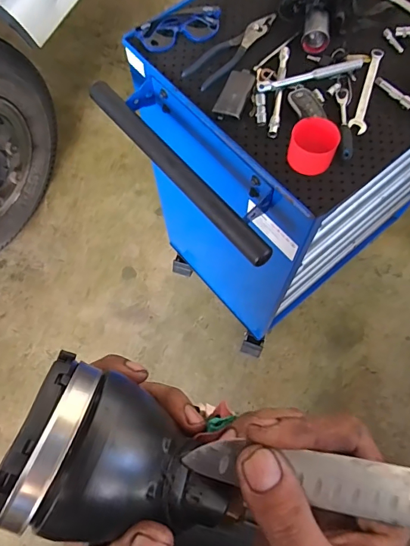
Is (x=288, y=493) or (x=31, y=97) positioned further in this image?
(x=31, y=97)

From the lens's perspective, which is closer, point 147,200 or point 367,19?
point 367,19

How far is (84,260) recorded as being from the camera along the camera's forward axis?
161.3 cm

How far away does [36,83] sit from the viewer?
142.6 centimetres

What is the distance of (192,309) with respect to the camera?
1.55 m

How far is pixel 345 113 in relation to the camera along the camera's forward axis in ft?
2.13

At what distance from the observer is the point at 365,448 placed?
0.650 feet

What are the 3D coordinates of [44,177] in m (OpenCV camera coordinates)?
(-0.632, -0.376, 1.640)

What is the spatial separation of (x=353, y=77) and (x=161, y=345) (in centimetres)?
105.1

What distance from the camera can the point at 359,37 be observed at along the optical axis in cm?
72.0

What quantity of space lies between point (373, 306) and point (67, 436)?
1.51 meters

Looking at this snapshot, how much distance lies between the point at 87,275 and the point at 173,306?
359 millimetres

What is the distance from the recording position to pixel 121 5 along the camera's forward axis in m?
2.19

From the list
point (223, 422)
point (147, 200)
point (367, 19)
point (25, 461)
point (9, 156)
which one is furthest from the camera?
point (147, 200)

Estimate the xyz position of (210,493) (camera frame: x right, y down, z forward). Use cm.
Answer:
(0.2, 10.8, 20.5)

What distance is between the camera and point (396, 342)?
58.04 inches

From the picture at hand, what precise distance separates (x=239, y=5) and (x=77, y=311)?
3.829 feet

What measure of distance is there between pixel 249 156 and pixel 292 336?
0.97 metres

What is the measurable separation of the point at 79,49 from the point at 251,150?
1.81 metres

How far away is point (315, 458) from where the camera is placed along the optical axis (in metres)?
0.20

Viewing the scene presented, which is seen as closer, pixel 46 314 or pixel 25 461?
pixel 25 461

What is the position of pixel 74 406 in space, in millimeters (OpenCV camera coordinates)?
(-57, 58, 181)

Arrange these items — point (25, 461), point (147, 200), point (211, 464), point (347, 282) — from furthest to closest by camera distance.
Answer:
point (147, 200) > point (347, 282) > point (211, 464) > point (25, 461)
